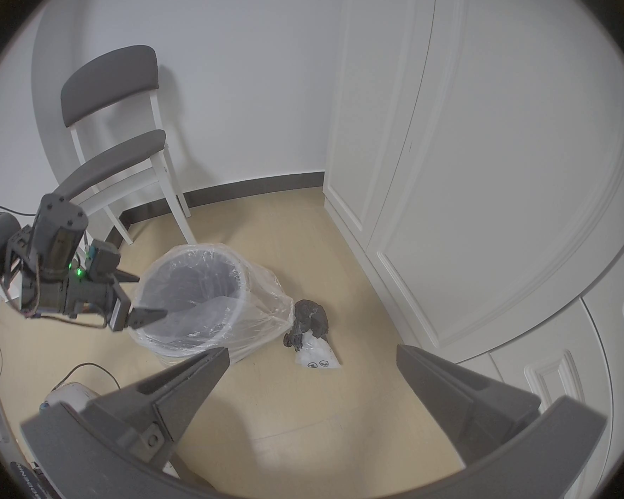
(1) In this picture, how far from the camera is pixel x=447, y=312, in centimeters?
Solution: 30.9 cm.
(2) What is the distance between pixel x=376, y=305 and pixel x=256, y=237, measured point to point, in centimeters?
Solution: 52.9 cm.
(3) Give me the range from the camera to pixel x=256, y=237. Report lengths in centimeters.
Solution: 73.8 cm.
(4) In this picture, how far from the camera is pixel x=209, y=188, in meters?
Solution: 0.835 m.
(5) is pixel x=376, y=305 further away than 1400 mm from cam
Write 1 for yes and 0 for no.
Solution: 0
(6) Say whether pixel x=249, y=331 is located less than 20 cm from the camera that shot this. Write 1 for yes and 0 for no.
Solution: 0
